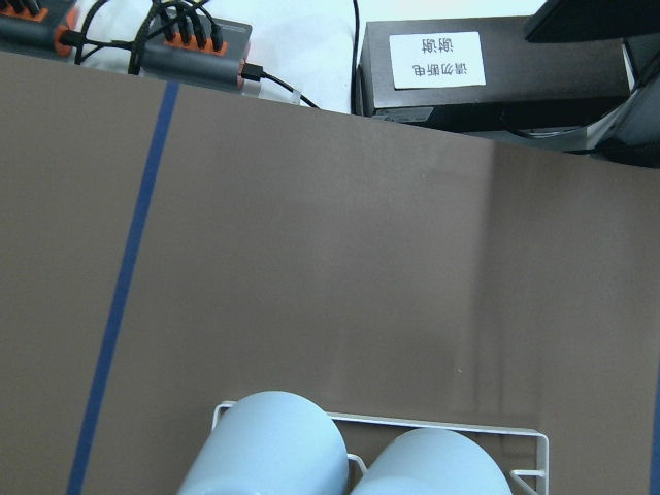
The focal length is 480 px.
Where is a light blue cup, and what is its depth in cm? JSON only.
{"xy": [275, 443], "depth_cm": 20.7}
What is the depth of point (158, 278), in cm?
34.4
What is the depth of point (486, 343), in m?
0.346
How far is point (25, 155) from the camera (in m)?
0.353
